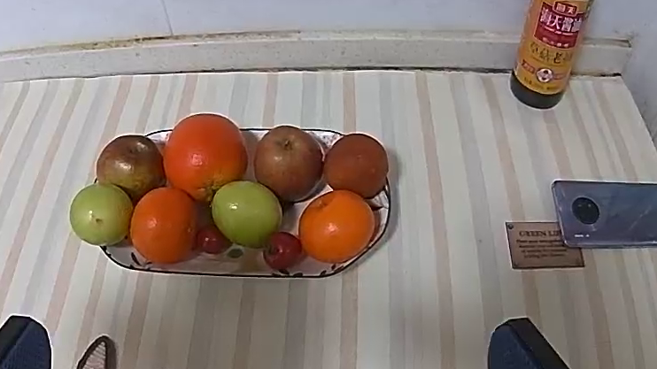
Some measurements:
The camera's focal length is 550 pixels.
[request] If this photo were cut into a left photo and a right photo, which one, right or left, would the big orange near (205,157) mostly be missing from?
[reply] right
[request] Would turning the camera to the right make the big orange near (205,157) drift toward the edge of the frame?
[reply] yes
